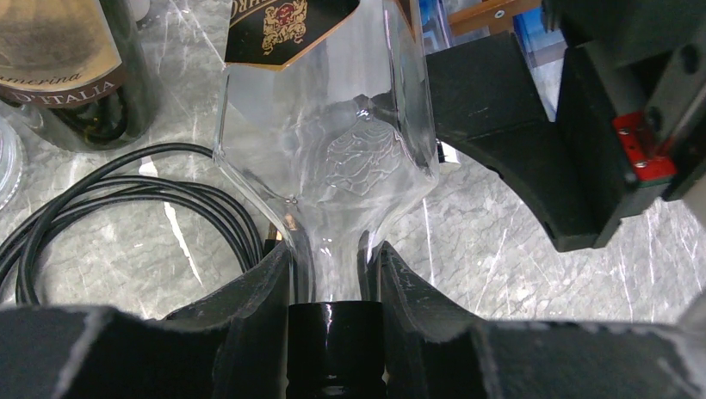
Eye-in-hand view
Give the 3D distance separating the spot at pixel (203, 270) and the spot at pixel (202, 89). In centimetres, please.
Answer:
13.5 centimetres
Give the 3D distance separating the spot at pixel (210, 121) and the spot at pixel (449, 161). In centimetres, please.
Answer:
17.5 centimetres
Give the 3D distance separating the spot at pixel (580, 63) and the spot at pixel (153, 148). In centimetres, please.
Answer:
24.3 centimetres
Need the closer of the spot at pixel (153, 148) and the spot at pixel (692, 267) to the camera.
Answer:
the spot at pixel (153, 148)
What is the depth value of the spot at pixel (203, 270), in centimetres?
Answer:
24.8 centimetres
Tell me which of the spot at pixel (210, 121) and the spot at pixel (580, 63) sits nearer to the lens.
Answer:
the spot at pixel (580, 63)
